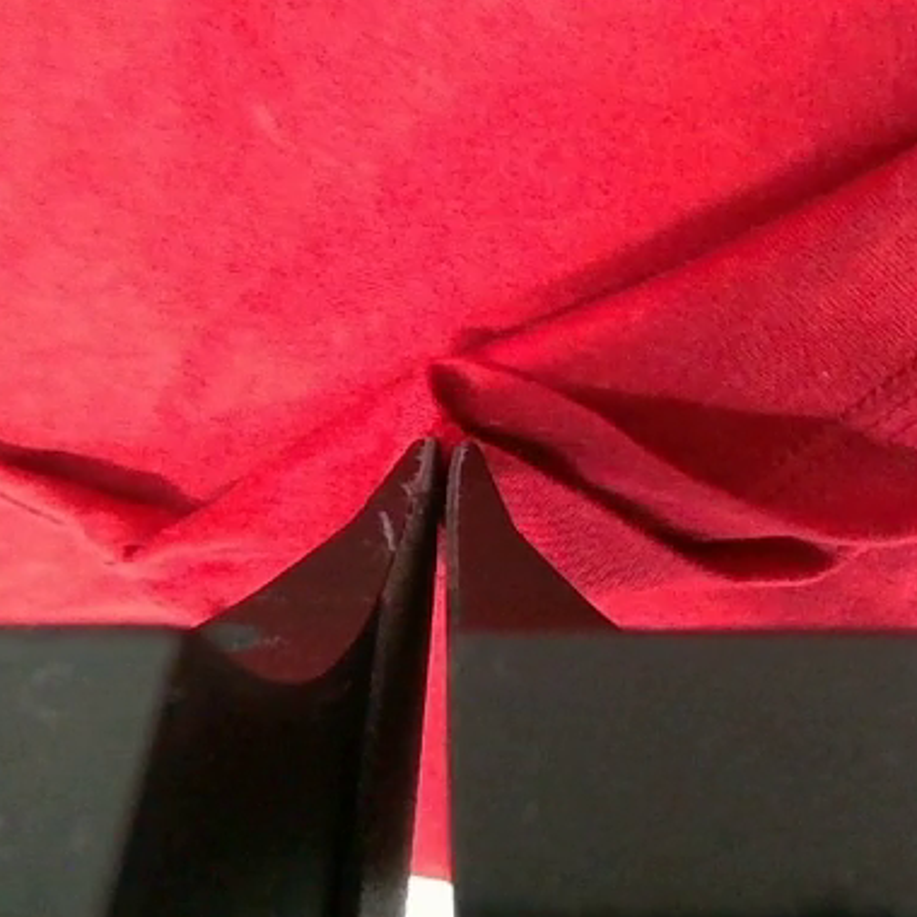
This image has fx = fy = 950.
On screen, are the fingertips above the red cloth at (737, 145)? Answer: no
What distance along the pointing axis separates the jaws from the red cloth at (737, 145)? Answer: 3.0 cm
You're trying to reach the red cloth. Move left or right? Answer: right
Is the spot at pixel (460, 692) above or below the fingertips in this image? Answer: below
